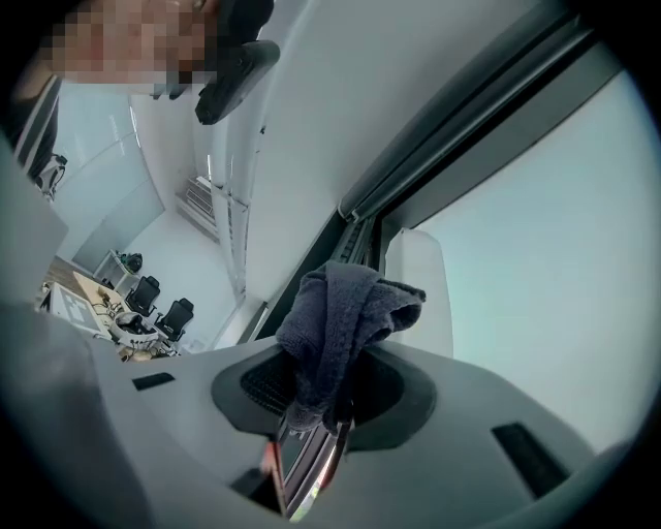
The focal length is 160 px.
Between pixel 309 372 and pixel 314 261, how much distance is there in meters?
0.15

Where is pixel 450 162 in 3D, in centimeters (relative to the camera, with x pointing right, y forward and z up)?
(14.8, 14.5, 12.0)

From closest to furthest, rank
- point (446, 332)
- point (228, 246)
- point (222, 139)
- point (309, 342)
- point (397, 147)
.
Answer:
point (309, 342), point (446, 332), point (397, 147), point (222, 139), point (228, 246)

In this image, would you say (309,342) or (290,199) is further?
(290,199)

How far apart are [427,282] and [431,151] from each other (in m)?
0.15

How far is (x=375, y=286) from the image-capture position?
3.34 inches

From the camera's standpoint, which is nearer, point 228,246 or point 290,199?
point 290,199

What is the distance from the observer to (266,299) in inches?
62.65

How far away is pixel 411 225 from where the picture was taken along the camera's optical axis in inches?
9.47

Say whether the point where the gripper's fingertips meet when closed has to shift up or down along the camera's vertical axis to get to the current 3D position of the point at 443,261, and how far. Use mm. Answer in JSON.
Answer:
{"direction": "up", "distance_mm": 51}

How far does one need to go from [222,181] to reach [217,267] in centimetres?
308.7

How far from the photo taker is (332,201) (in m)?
0.39

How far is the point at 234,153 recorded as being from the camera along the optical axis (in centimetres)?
61.4

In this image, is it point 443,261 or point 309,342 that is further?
point 443,261

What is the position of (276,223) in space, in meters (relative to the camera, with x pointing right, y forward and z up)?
(-0.196, 0.547, 0.135)

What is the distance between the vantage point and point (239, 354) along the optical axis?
0.06 m

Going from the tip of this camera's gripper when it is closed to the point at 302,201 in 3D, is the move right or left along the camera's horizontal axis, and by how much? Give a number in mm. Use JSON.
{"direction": "left", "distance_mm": 72}

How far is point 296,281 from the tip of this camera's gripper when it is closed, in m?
0.09

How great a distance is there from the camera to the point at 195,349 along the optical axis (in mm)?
2285

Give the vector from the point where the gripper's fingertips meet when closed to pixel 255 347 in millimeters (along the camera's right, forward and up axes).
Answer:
(-33, -34, 6)

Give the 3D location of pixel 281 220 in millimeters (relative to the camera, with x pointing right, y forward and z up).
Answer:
(-170, 525, 140)

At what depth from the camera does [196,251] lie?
9.996ft

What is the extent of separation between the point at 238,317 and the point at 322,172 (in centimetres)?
270.4

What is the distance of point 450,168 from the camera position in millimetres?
150

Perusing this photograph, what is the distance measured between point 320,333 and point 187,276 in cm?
415.9

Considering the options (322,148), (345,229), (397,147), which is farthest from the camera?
(322,148)

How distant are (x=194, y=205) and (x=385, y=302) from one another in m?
4.42
